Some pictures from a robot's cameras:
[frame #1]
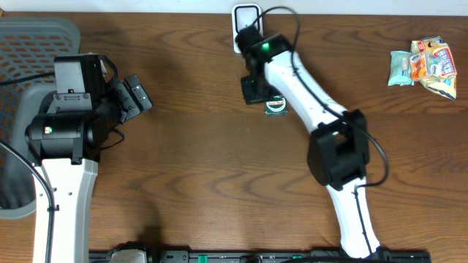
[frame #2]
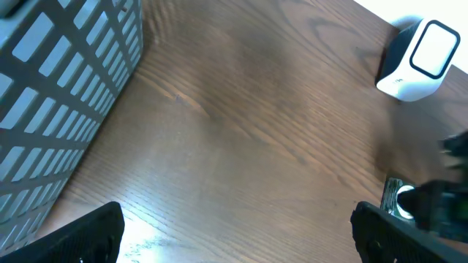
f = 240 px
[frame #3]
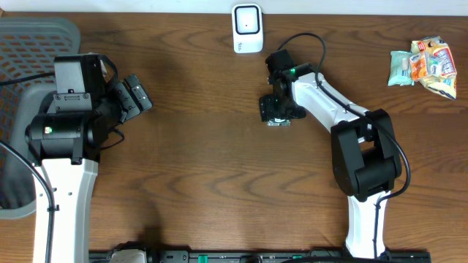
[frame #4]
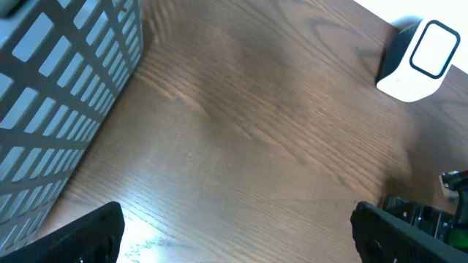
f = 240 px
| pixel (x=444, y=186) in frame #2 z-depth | 282 millimetres |
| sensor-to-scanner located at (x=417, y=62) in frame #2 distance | 396 millimetres |
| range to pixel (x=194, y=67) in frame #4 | 383 millimetres |
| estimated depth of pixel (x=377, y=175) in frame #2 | 427 millimetres |
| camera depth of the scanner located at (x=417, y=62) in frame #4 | 396 millimetres |
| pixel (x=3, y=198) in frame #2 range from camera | 163 millimetres |
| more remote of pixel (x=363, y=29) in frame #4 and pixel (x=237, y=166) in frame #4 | pixel (x=363, y=29) in frame #4 |
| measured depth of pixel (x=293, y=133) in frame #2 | 404 millimetres |
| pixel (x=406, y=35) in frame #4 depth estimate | 419 millimetres |
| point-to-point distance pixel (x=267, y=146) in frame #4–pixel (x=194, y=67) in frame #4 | 174 millimetres |
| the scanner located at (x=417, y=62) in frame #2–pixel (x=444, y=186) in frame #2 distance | 222 millimetres |
